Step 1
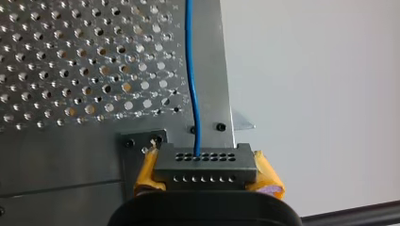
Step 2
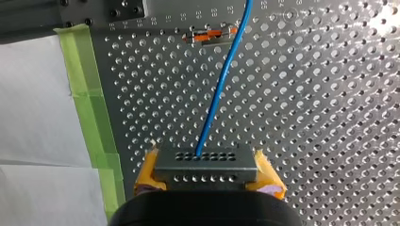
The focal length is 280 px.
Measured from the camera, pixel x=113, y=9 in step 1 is 30.0 centimetres away.
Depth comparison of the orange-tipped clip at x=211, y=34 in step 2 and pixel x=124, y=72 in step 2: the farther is pixel x=124, y=72 in step 2.
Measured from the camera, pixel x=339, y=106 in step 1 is 37.0 centimetres away.
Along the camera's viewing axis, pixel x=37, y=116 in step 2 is 45.5 centimetres out.
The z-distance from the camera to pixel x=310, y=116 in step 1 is 36.5 centimetres.
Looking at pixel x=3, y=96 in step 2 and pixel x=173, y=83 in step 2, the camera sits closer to pixel x=173, y=83 in step 2.
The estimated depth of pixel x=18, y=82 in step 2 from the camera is 44.2 centimetres.
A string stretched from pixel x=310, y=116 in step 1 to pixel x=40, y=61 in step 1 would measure 31.7 centimetres.
